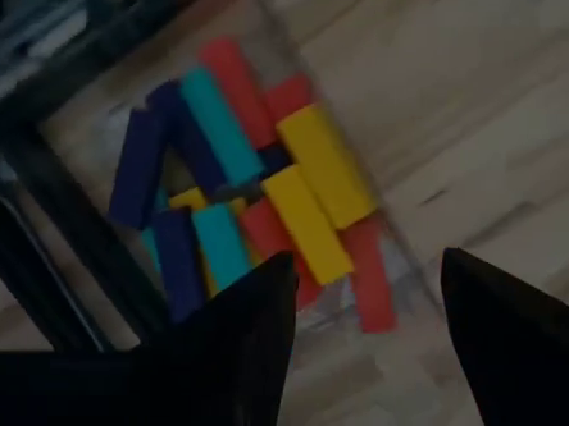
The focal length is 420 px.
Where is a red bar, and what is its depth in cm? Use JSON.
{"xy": [362, 234], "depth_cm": 27.3}
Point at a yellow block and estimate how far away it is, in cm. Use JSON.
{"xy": [290, 195], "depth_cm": 25.5}
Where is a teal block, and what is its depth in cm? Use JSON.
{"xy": [213, 114], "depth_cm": 25.9}
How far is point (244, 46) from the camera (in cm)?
27.9
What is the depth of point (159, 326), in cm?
28.9
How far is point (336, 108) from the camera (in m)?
0.281
